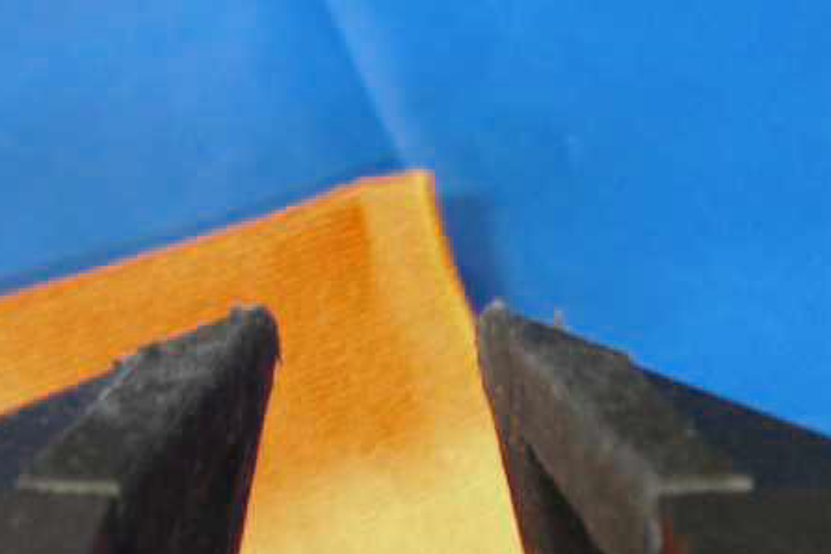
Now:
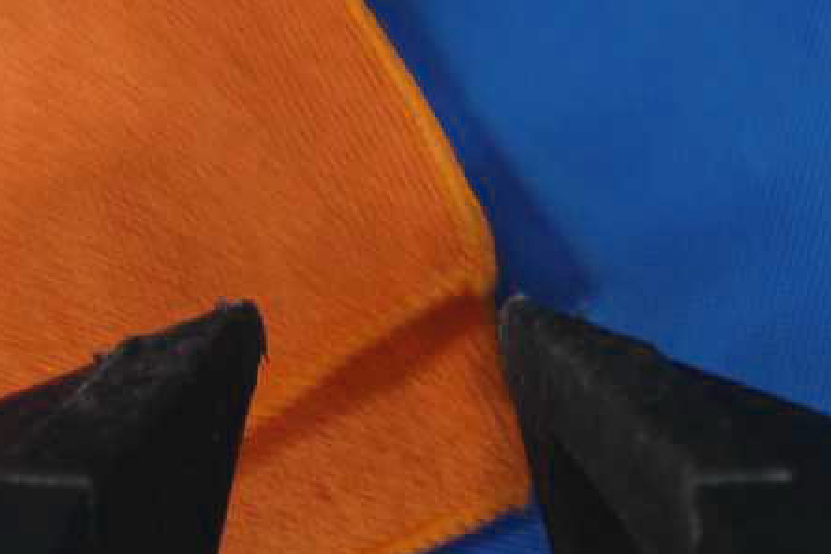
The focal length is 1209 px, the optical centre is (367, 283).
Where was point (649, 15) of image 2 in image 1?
hidden
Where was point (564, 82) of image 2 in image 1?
hidden
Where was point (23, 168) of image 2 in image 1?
hidden
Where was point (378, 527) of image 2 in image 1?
out of view
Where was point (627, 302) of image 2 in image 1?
out of view
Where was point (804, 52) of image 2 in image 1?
out of view
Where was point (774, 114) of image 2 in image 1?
out of view
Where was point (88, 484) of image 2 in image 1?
on the gripper
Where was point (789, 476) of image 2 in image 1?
on the gripper
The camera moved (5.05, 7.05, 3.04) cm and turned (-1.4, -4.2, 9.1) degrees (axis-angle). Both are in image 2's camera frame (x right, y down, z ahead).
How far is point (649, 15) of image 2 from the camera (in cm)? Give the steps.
Match in image 1: hidden, so can't triangulate
Depth ≈ 22.4 cm
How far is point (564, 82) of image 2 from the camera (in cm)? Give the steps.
Match in image 1: hidden, so can't triangulate
Depth ≈ 22.2 cm
